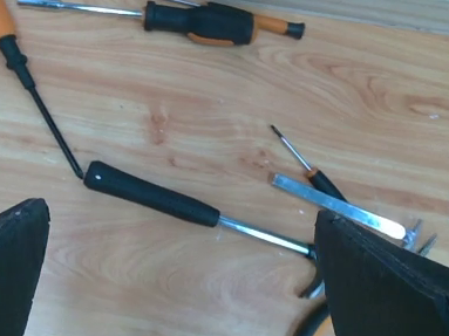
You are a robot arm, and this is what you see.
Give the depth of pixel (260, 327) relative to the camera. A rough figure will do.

14 in

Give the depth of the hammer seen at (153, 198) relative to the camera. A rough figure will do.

13 in

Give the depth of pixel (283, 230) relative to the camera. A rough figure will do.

15 in

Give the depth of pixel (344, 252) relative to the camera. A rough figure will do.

5 in

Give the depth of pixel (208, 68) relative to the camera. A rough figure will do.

15 in

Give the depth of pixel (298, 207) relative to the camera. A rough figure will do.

15 in

